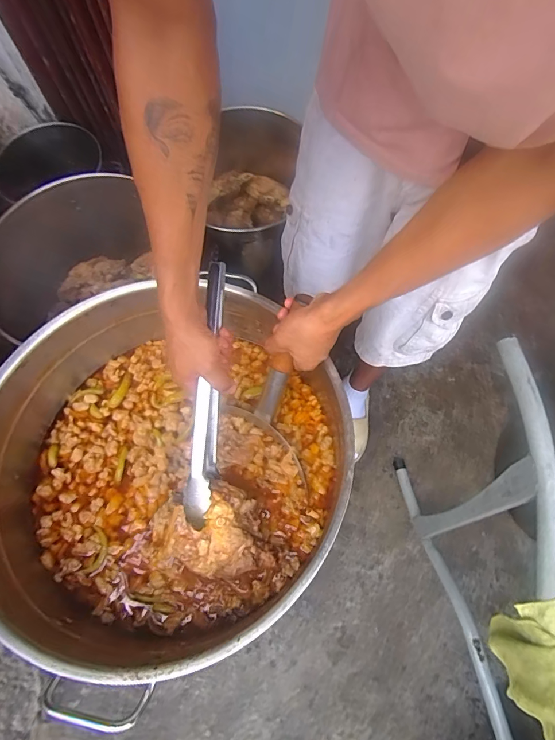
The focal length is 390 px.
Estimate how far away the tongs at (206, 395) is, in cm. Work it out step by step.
Endpoints: (225, 264), (194, 528)
True size ≈ 35.5 cm
Size in the image = √((225 - 194)² + (528 - 264)²) = 266 px
Distance = focal length · true size / size in the image = 390 · 35.5 / 266 = 52.0 cm
